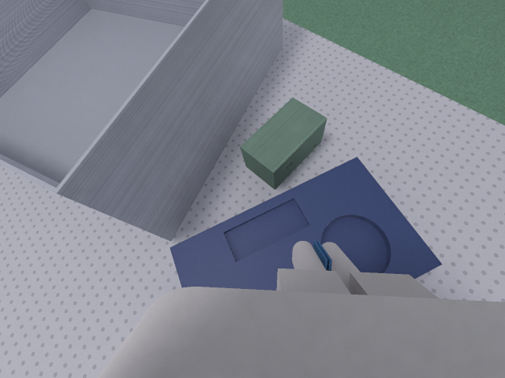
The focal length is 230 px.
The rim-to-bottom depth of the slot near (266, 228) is 0.4 centimetres.
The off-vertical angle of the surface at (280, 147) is 90°.
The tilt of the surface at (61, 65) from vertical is 90°.
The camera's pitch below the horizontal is 66°.
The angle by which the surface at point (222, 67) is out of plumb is 0°.
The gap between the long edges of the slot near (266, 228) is 2.6 centimetres.
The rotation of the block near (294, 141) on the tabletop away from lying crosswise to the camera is 46°.
